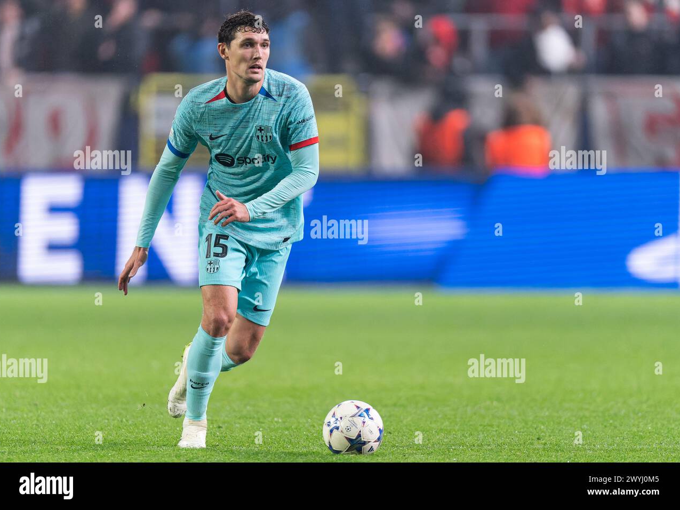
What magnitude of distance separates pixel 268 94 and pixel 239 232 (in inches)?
27.6

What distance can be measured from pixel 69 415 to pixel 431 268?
816 centimetres

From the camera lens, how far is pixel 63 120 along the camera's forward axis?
16294 millimetres

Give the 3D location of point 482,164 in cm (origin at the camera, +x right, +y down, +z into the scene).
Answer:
(198, -126, 1636)

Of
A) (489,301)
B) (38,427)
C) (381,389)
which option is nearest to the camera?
(38,427)

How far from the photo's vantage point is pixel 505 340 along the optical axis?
35.0ft

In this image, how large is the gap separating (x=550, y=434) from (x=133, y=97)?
1111 cm

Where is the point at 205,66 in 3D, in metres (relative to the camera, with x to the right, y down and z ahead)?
(-1.94, -2.71, 16.90)

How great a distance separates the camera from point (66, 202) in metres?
14.2

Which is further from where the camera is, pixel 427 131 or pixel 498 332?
pixel 427 131

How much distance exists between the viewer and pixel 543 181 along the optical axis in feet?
46.8

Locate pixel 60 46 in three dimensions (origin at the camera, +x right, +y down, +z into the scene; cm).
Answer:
(-402, -300, 1692)

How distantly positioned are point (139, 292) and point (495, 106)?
5.77 m

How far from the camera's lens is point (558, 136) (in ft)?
54.6

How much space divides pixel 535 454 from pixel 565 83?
11.6m

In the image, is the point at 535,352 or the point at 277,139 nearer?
the point at 277,139

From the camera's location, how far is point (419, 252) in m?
14.5

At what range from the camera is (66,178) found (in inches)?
562

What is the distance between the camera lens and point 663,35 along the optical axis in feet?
56.8

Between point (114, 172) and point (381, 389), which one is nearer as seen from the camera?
point (381, 389)

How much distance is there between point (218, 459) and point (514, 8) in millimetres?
13682

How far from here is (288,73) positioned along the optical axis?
1647 cm
